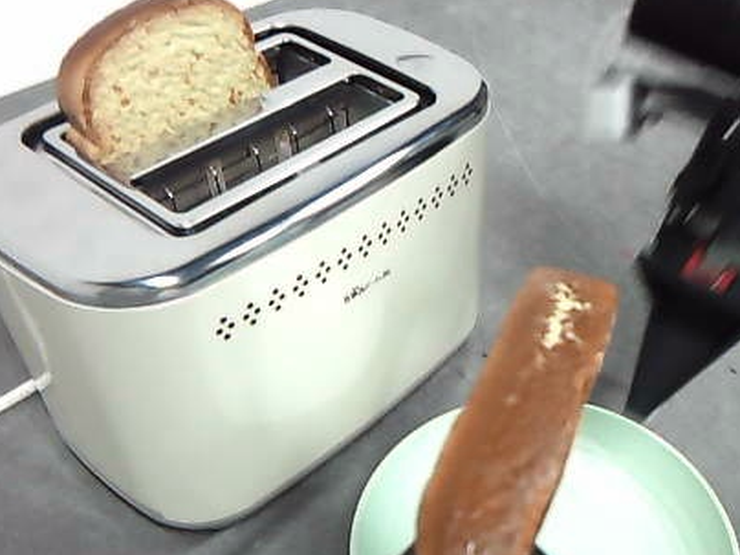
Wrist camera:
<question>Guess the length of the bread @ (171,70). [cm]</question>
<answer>9.7 cm</answer>
